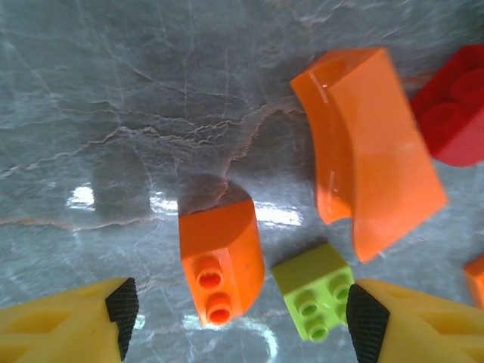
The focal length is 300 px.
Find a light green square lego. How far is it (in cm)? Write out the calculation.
Pixel: (314, 290)
Endpoints: (302, 252), (336, 326)
Span in pixels = sqrt((336 - 302)**2 + (326 - 252)**2) = 81 px
True span ~ 3.6 cm
Distance from the camera = focal length * true span / span in pixels = 300 * 3.6 / 81 = 13.3 cm
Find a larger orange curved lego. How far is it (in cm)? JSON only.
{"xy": [370, 151], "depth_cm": 9.2}
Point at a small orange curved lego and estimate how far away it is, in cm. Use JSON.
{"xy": [221, 261], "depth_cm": 9.9}
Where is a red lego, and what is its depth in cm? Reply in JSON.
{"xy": [454, 106], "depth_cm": 10.4}
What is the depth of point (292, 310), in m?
0.13
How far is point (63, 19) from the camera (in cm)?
8.9
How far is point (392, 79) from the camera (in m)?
0.08
